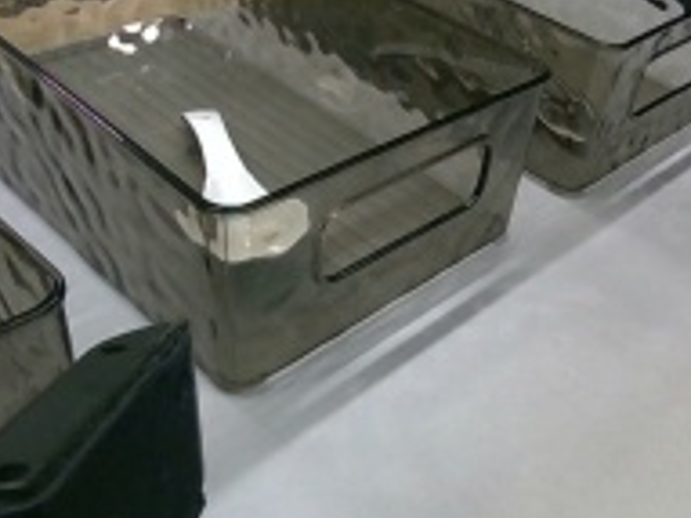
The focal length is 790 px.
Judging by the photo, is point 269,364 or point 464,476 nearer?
point 464,476

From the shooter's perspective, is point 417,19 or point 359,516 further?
point 417,19

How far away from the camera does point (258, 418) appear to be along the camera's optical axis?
0.25 m

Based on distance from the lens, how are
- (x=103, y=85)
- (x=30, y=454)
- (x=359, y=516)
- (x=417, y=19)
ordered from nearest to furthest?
1. (x=30, y=454)
2. (x=359, y=516)
3. (x=417, y=19)
4. (x=103, y=85)

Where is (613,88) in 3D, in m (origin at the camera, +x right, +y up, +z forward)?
(0.116, 0.073, 0.331)

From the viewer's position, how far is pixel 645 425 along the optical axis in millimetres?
258

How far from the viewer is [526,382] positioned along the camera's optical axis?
272mm

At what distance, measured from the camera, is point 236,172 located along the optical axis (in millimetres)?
333

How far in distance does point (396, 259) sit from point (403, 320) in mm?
26

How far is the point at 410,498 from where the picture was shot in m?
0.23

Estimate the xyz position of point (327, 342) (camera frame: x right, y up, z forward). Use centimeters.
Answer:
(-0.5, -3.0, 27.7)

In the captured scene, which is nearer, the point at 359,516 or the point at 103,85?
the point at 359,516

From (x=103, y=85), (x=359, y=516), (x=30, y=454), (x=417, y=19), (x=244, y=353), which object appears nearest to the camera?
(x=30, y=454)

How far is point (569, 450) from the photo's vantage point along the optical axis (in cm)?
24.9

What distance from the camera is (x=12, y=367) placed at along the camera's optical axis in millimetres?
184

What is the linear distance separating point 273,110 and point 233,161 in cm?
7.1

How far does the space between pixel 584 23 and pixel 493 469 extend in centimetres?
33.9

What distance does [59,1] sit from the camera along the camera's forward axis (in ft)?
1.41

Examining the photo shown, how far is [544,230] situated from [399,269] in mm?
91

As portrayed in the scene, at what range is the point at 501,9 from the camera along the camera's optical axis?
0.35 metres

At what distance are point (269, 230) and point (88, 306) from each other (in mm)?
99

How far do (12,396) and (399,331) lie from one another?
0.14 meters

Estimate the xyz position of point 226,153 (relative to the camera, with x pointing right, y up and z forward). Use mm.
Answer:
(-49, 44, 343)
